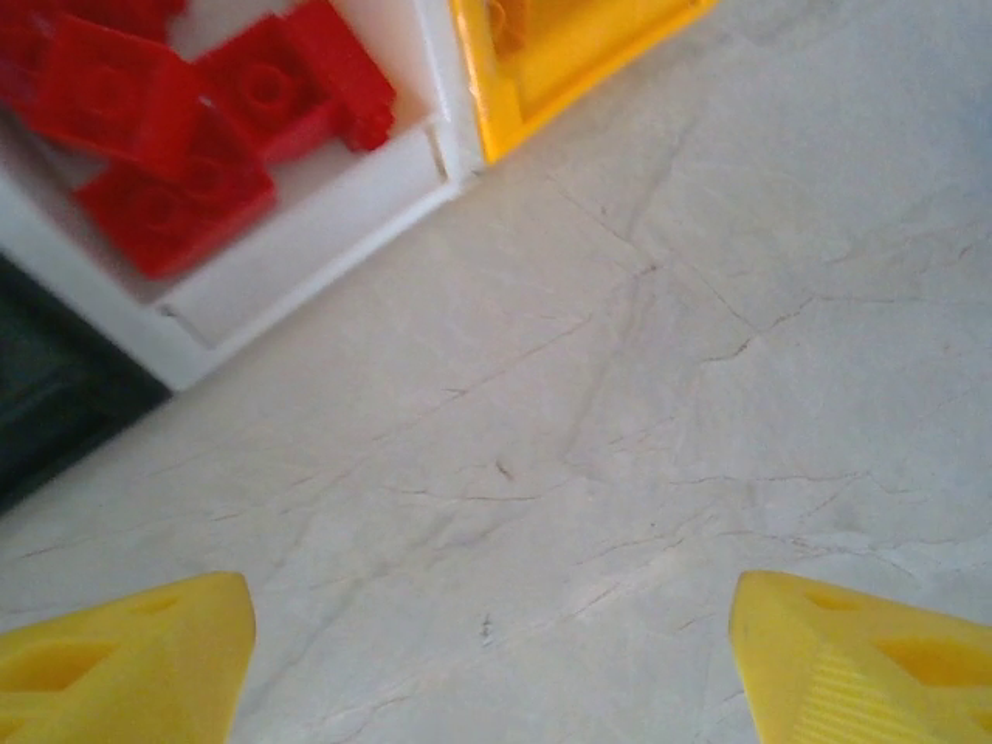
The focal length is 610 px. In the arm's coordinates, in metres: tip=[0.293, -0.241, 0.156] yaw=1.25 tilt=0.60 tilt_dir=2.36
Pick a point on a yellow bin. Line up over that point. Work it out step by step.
Yellow bin: at (535, 53)
Where the gripper would land: (383, 497)
Gap right in the image ≈ 0.041 m
Gap up in the image ≈ 0.143 m
Image right, in the arm's axes = (cos(yaw), sin(yaw)) = (cos(1.25), sin(1.25)) = (0.315, 0.949)
Image up, in the arm's axes = (-sin(yaw), cos(yaw)) = (-0.949, 0.315)
Move = gap right * image right + gap up * image up = 0.041 * (0.315, 0.949) + 0.143 * (-0.949, 0.315) = (-0.123, 0.084) m
New position = tip + move = (0.293, -0.241) + (-0.123, 0.084) = (0.170, -0.157) m
Distance to move = sqrt((-0.123)^2 + 0.084^2) = 0.149 m
Lined up before moving (within 0.02 m)? 0.149 >= 0.02, so no
